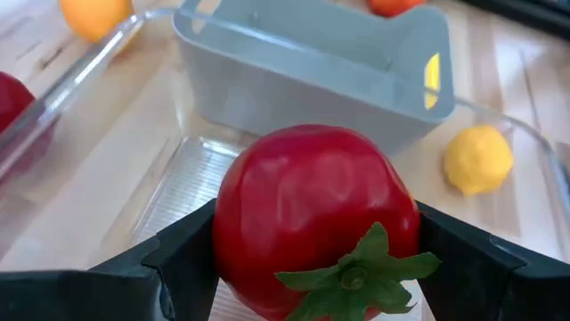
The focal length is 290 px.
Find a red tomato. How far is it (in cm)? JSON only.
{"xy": [312, 185], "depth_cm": 7.4}
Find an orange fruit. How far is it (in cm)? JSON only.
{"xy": [93, 16], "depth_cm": 22.7}
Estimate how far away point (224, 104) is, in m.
0.218
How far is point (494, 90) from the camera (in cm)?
34.2
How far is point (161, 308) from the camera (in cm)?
6.0
